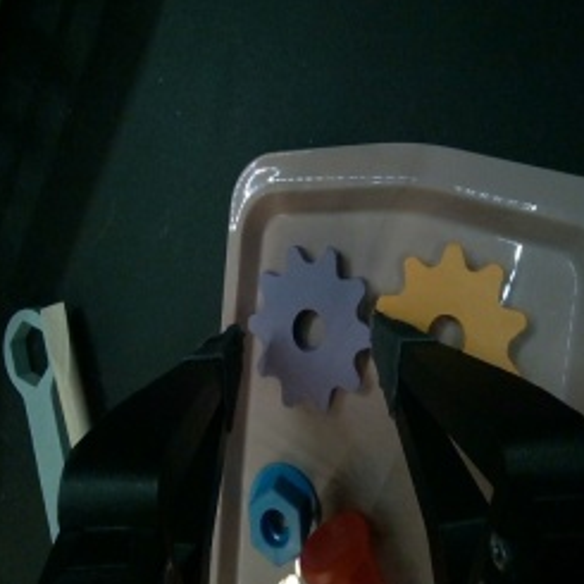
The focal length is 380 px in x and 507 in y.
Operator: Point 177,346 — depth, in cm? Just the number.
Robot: 18.5
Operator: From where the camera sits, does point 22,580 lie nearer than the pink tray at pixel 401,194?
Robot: Nope
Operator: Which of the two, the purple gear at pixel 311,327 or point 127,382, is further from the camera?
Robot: point 127,382
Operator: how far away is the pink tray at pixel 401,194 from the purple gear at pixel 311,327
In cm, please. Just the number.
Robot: 5.6
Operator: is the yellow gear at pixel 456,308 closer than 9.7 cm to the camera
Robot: Nope
